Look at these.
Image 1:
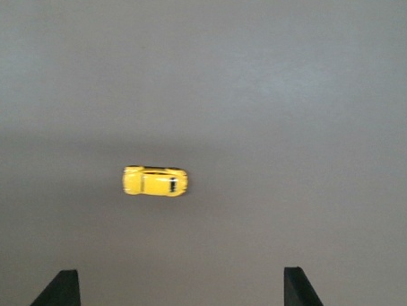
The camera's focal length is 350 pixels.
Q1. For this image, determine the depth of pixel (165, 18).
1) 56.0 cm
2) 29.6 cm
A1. 1)

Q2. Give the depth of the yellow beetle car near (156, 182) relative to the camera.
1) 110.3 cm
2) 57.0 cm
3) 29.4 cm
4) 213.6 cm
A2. 2)

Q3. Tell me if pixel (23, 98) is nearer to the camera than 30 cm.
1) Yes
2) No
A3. 2)

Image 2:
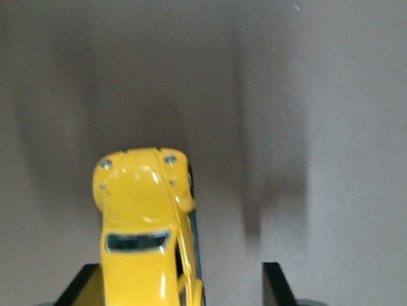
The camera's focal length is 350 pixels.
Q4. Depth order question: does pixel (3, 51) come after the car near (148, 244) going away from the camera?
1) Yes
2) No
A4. 1)

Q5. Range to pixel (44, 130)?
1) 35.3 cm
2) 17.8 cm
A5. 2)

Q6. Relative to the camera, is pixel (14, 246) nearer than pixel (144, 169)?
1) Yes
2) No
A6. 2)

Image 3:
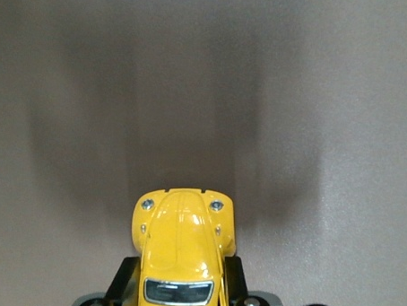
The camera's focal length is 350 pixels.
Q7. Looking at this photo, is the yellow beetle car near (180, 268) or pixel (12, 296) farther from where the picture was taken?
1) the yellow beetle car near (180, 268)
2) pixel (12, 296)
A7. 2)

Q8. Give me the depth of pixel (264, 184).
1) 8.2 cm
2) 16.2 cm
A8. 2)

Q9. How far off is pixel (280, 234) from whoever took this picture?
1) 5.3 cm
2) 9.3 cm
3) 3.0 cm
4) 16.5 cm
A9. 4)

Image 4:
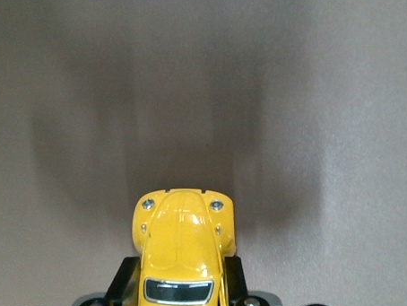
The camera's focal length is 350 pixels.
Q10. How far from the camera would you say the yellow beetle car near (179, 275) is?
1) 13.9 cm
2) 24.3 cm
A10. 1)

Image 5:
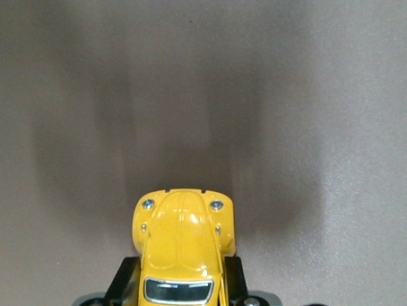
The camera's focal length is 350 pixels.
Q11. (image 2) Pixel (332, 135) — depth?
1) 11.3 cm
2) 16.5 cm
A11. 2)

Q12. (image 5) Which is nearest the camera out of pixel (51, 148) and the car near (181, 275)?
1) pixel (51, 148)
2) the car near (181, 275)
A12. 2)

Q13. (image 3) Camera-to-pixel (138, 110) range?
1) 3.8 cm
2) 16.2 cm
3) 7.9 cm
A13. 2)

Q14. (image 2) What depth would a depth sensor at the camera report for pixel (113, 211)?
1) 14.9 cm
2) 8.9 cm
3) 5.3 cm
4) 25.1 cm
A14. 1)

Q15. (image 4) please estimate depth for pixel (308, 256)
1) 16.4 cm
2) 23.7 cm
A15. 1)

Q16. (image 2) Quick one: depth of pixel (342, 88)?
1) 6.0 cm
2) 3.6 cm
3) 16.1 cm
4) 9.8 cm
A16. 3)

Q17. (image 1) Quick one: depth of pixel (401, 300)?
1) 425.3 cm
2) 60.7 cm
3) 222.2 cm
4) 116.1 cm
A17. 2)

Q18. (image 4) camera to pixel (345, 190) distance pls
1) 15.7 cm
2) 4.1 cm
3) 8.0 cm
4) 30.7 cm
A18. 1)

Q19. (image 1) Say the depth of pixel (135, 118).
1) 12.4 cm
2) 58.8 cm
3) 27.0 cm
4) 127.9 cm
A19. 2)

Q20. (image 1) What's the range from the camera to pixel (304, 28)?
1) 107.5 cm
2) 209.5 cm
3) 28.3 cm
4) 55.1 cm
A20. 4)

